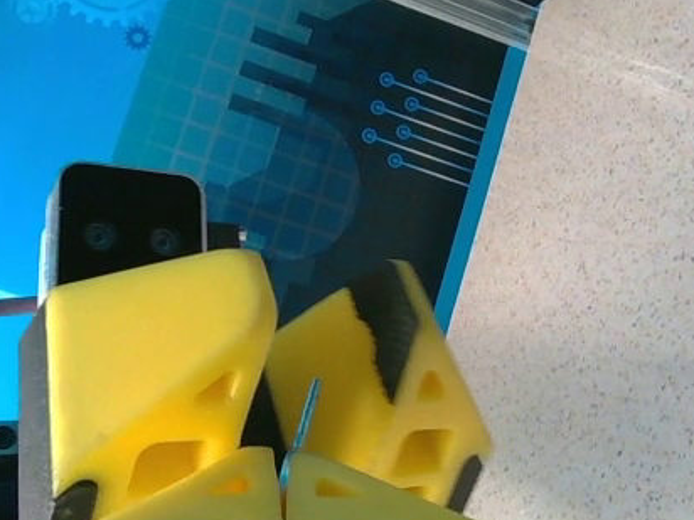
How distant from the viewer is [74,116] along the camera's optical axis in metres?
0.717

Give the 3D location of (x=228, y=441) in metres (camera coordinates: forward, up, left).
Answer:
(0.097, -0.027, 0.018)

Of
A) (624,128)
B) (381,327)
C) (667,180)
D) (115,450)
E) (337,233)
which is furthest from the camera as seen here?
(337,233)

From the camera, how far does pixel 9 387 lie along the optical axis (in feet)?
2.250

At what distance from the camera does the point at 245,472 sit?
0.083 meters

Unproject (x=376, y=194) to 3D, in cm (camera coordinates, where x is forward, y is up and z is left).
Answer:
(80.3, 7.9, -3.4)

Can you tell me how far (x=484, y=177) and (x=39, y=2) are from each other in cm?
55.5

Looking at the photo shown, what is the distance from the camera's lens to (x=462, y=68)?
834 millimetres

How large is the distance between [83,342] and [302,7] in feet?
2.500

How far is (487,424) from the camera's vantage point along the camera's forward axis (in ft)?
1.906

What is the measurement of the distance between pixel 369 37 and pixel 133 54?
28.4 cm

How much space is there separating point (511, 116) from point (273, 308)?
705 mm

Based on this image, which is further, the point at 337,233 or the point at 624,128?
the point at 337,233

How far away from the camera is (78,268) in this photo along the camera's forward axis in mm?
170

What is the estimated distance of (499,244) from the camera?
676 mm

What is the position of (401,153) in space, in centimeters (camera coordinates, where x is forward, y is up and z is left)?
(81.3, 12.9, -6.5)

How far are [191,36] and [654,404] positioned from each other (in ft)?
2.001

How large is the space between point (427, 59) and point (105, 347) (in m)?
0.787

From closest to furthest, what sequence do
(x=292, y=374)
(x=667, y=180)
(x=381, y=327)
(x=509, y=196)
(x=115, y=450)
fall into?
(x=115, y=450), (x=381, y=327), (x=292, y=374), (x=667, y=180), (x=509, y=196)

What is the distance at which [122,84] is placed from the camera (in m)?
0.732

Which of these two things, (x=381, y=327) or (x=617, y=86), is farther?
(x=617, y=86)

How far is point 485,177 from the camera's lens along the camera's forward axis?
0.797m

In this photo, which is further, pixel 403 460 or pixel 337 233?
pixel 337 233
